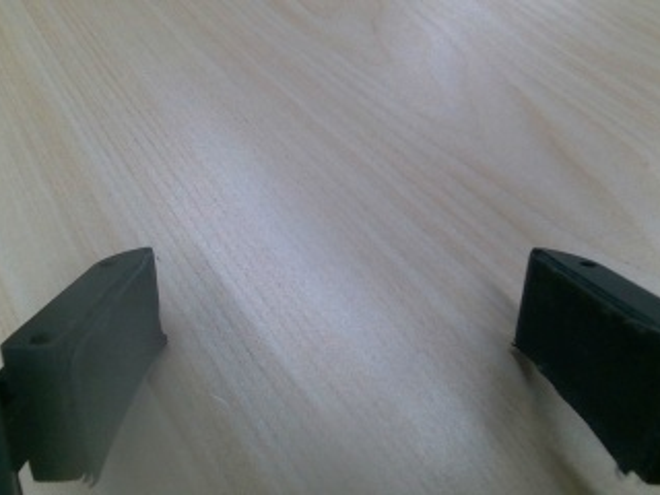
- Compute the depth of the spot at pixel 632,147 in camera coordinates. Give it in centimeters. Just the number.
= 17
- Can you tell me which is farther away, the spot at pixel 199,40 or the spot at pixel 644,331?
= spot at pixel 199,40
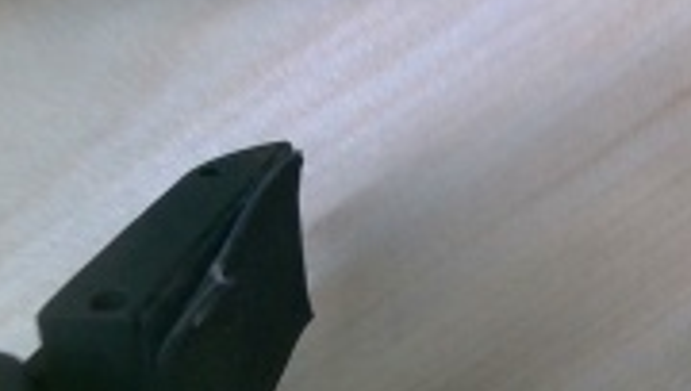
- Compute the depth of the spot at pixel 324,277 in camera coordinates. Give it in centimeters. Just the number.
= 13
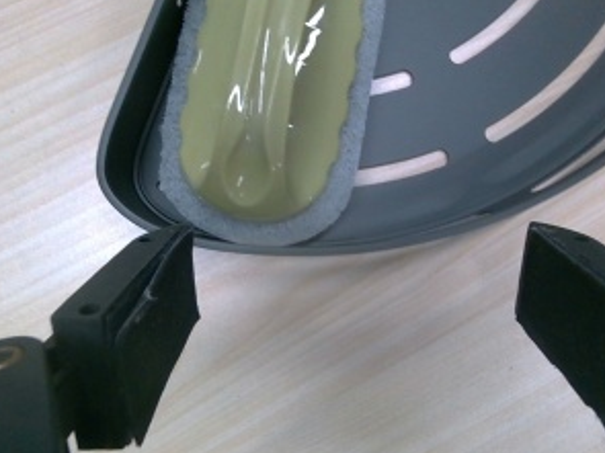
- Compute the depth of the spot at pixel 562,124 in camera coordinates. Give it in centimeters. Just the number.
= 21
